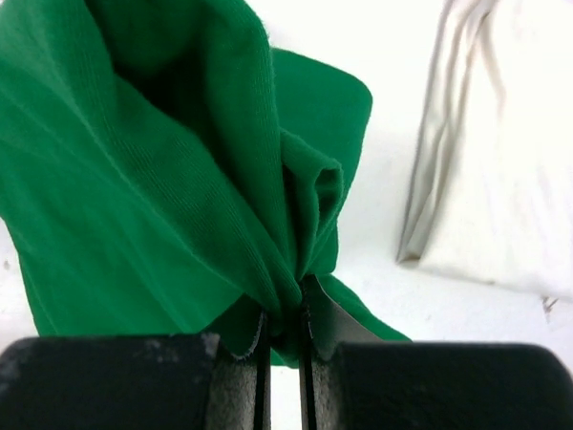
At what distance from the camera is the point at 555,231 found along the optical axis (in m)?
0.281

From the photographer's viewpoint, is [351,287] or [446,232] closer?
[446,232]

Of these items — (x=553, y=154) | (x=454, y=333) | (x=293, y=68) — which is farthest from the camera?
(x=454, y=333)

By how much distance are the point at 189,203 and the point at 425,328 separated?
0.265 meters

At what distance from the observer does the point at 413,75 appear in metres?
0.265

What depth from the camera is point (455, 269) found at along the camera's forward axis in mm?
266

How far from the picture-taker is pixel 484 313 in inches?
12.55

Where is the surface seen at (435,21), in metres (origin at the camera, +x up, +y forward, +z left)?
(0.137, 0.262, -0.105)

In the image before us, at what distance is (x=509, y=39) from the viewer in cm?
24.3

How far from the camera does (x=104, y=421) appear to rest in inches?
1.17

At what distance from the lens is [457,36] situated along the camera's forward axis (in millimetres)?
260

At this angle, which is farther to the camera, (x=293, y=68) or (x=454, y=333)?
(x=454, y=333)

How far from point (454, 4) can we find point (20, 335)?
14.25 inches

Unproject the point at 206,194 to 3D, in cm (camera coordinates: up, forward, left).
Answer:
(0.6, 10.4, 2.2)

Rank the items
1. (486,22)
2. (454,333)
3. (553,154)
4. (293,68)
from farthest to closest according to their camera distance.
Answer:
(454,333) → (553,154) → (486,22) → (293,68)

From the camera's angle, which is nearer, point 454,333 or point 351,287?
point 351,287

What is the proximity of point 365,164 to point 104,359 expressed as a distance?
0.251 meters

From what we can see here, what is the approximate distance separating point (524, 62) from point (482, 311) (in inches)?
7.77

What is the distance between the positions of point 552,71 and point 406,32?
10.4 centimetres

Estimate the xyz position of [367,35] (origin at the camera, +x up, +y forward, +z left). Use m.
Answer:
(0.121, 0.253, -0.055)

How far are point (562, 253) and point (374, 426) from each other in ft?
1.093

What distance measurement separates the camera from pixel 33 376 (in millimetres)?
32

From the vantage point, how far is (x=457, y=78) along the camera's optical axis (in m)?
0.255
